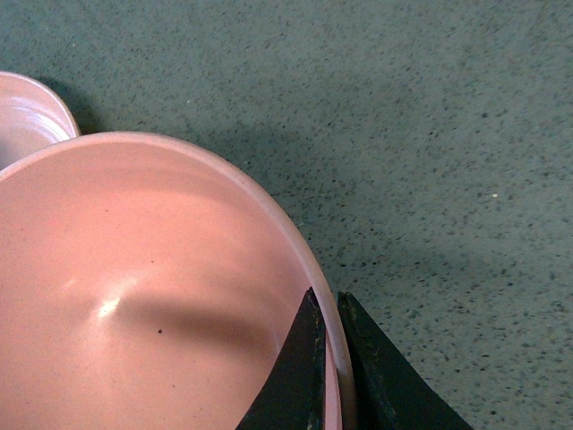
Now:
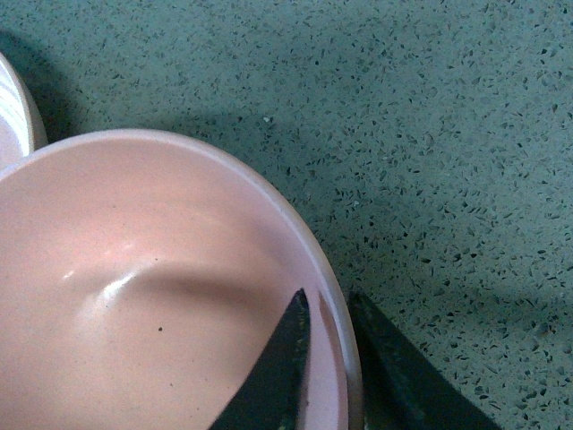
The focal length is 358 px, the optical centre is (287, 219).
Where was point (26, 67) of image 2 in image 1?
[72, 108]
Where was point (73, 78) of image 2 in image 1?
[108, 119]
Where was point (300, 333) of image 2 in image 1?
on the gripper
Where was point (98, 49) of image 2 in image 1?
[128, 100]
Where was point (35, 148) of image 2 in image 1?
hidden
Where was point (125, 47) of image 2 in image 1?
[149, 101]
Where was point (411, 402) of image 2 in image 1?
on the gripper
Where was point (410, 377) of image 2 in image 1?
on the gripper
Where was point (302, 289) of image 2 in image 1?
on the gripper
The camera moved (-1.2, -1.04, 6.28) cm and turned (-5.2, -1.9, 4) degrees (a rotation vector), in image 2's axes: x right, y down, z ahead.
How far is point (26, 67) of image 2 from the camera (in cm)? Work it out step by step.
Match in image 1: (72, 108)
Lens distortion: small
Corrected for the turn = (72, 108) rotated by (5.2, 1.9, -4) degrees = (73, 89)
Shift in x = 73 - 26 = 47 px
Pixels from centre = 73 - 287 = -214 px
Depth = (focal length · move right - pixels from centre · move ahead) / shift = (358 · (-1.2) - (-214) · 6.28) / 47 = (-429.6 - (-1343.92)) / 47 = 914.32 / 47 = 19.5 cm
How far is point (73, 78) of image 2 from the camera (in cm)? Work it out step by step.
Match in image 1: (108, 119)
Lens distortion: small
Corrected for the turn = (108, 119) rotated by (5.2, 1.9, -4) degrees = (110, 98)
Shift in x = 110 - 73 = 37 px
Pixels from centre = 110 - 287 = -177 px
Depth = (focal length · move right - pixels from centre · move ahead) / shift = (358 · (-1.2) - (-177) · 6.28) / 37 = (-429.6 - (-1111.56)) / 37 = 681.96 / 37 = 18.4 cm
